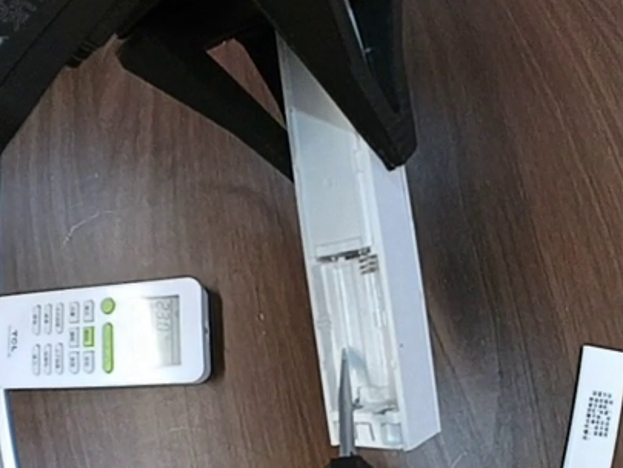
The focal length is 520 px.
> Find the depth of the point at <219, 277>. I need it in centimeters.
Around 28.3 cm
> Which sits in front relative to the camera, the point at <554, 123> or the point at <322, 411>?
The point at <322, 411>
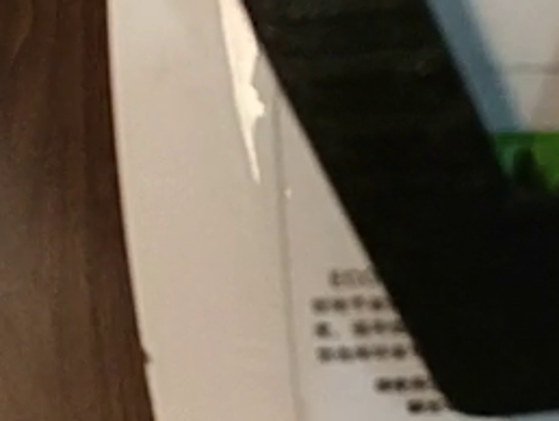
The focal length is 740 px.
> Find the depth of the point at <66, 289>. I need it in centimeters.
Around 33.6 cm
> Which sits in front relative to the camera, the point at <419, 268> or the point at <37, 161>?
The point at <419, 268>
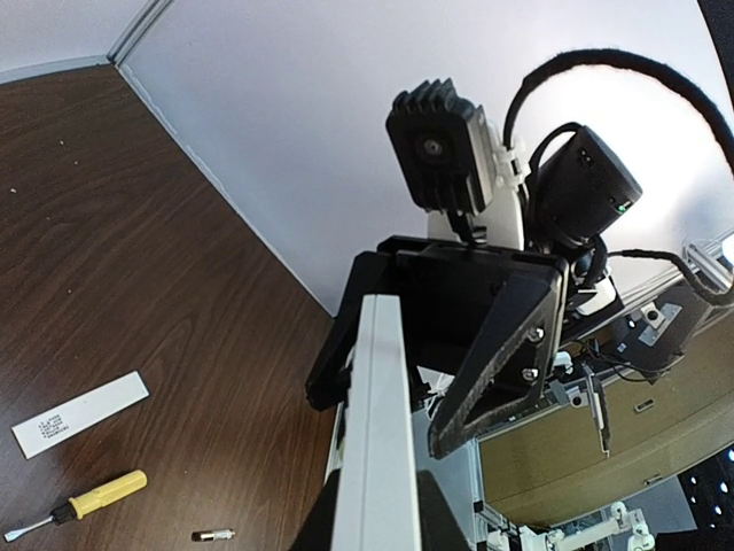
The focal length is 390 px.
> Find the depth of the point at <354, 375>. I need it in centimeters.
Around 10.4 cm
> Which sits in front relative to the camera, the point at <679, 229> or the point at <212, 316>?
The point at <212, 316>
